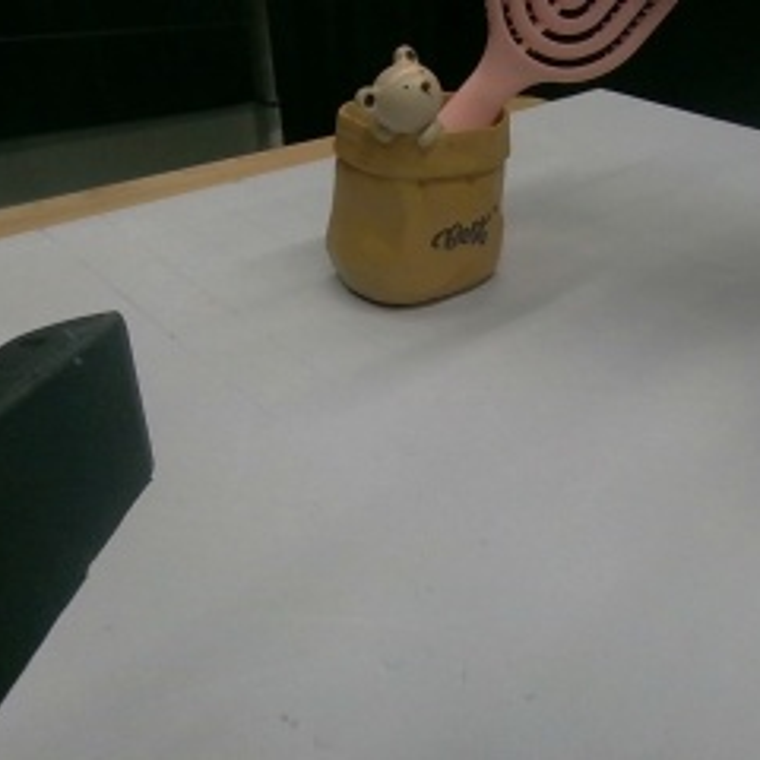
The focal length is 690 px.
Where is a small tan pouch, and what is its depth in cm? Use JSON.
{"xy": [416, 197], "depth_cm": 28.6}
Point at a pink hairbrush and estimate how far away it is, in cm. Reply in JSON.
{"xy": [568, 45], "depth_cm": 29.0}
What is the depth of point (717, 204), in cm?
44.4
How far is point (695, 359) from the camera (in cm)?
29.1
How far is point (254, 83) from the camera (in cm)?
178.2
